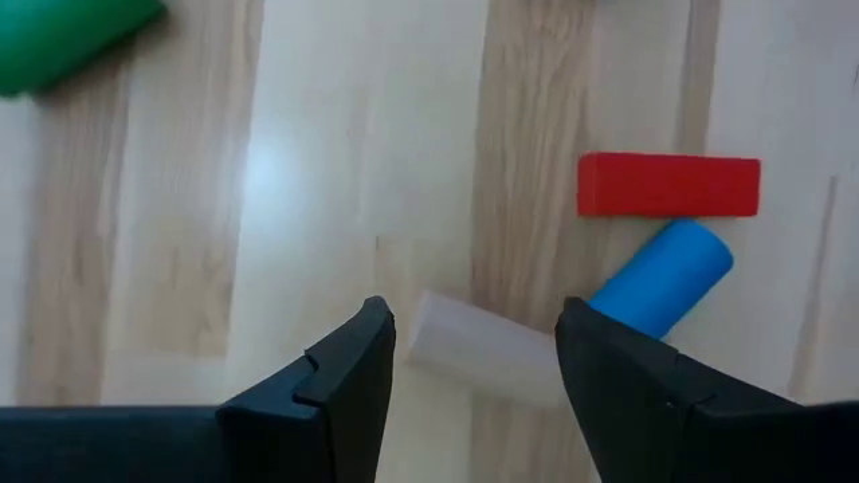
### From the pale tan cylinder near (477, 352), is the red bar down or up in the frame?
up

### Locate the pale tan cylinder near (477, 352) first; is the red bar on its left or right side in the image?
right

### Given the red bar, is the blue cylinder near (666, 279) down or up from it in the picture?
down

### Where is the pale tan cylinder near (477, 352) relative to the blue cylinder near (666, 279) in the image, left or right?
left

### After a forward step of 2 cm, would the gripper's fingertips sit beyond the blue cylinder near (666, 279)?
no

